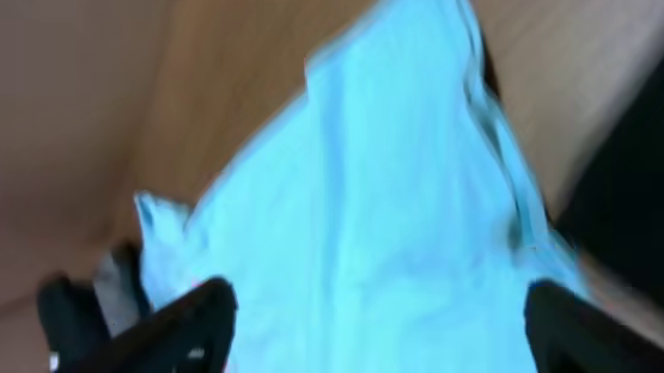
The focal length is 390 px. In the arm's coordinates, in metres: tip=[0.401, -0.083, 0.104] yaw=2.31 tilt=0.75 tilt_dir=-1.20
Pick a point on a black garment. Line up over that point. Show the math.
Black garment: at (663, 213)
Spot straight below the gripper: (541, 200)
Offset right in the picture ≈ 0.045 m
Offset up in the picture ≈ 0.004 m
Picture right, in the arm's axes = (cos(yaw), sin(yaw)) = (cos(2.31), sin(2.31)) = (-0.674, 0.739)
Picture up, in the arm's axes = (-sin(yaw), cos(yaw)) = (-0.739, -0.674)
Move = offset right * picture right + offset up * picture up = 0.045 * (-0.674, 0.739) + 0.004 * (-0.739, -0.674) = (-0.033, 0.031) m
Target = tip + move = (0.401, -0.083) + (-0.033, 0.031) = (0.368, -0.052) m
Distance to move = sqrt((-0.033)^2 + 0.031^2) = 0.045 m
Lined up to begin with (within 0.02 m)? 0.045 >= 0.02, so no
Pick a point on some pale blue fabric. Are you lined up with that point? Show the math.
Pale blue fabric: at (354, 222)
Spot straight below the gripper: (541, 200)
Offset right in the picture ≈ -0.125 m
Offset up in the picture ≈ -0.042 m
Picture right, in the arm's axes = (cos(yaw), sin(yaw)) = (cos(2.31), sin(2.31)) = (-0.674, 0.739)
Picture up, in the arm's axes = (-sin(yaw), cos(yaw)) = (-0.739, -0.674)
Move = offset right * picture right + offset up * picture up = -0.125 * (-0.674, 0.739) + (-0.042) * (-0.739, -0.674) = (0.115, -0.064) m
Target = tip + move = (0.401, -0.083) + (0.115, -0.064) = (0.516, -0.147) m
Distance to move = sqrt(0.115^2 + (-0.064)^2) = 0.132 m
Lined up (within 0.02 m)? 0.132 >= 0.02, so no
